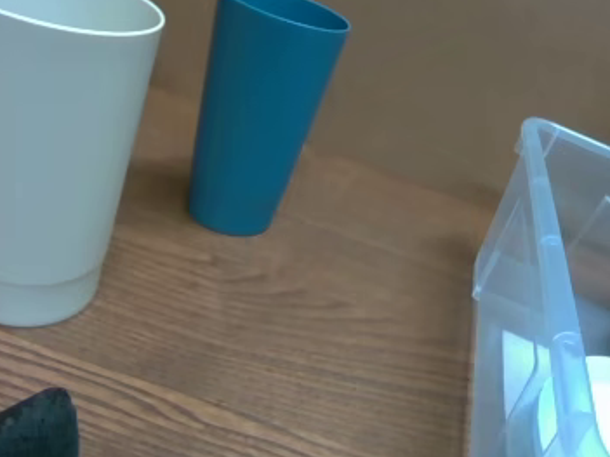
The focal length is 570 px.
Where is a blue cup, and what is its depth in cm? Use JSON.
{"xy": [277, 42], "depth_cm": 34.0}
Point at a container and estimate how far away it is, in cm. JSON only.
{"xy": [605, 226], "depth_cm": 49.1}
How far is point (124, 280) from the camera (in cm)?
34.3
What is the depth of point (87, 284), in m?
0.30
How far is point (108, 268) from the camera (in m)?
0.35
